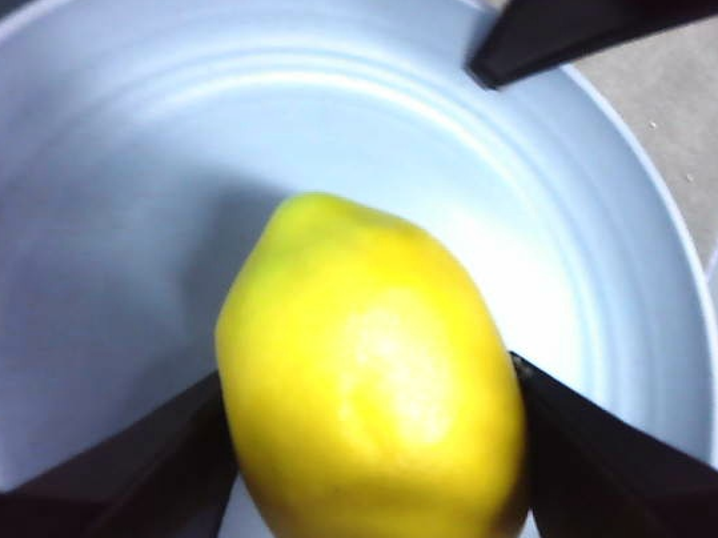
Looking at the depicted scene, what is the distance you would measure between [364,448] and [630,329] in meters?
0.121

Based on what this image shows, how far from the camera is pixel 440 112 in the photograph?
182mm

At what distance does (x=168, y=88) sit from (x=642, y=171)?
13.5 centimetres

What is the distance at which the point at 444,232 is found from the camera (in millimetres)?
188

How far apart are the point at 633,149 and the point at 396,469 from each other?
0.127 meters

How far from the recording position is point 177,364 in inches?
6.69

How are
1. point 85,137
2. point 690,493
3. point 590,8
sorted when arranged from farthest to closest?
point 85,137 > point 590,8 > point 690,493

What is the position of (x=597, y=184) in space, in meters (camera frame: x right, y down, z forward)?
(0.072, -0.026, 0.180)

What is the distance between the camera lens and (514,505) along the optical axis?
0.102 metres

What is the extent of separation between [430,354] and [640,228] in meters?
0.112

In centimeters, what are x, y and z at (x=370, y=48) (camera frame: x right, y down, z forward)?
(0.3, -6.3, 17.1)

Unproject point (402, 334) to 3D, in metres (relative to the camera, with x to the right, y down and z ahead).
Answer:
(0.007, 0.010, 0.096)

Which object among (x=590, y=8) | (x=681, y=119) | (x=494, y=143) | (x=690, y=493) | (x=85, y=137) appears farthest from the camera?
(x=681, y=119)

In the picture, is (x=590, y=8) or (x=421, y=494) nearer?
(x=421, y=494)

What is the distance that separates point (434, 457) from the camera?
0.092m

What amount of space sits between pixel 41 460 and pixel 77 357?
2.5 cm

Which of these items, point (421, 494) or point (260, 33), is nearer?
point (421, 494)

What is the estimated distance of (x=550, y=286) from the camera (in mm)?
188

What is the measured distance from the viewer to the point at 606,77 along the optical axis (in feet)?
0.983

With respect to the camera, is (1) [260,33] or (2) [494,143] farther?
(2) [494,143]

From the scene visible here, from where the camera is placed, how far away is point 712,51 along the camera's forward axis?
0.312m

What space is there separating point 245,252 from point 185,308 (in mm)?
23

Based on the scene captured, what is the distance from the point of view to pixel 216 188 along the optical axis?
0.568 ft
